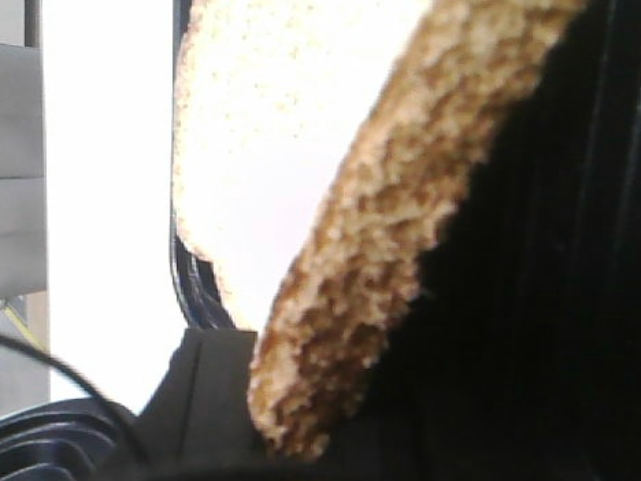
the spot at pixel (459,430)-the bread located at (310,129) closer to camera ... The spot at pixel (459,430).
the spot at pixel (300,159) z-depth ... 14 cm.
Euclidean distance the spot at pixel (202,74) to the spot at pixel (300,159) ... 6 cm.
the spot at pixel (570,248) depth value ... 12 cm.
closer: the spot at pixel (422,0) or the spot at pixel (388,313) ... The spot at pixel (388,313).
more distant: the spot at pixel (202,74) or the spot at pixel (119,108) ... The spot at pixel (119,108).
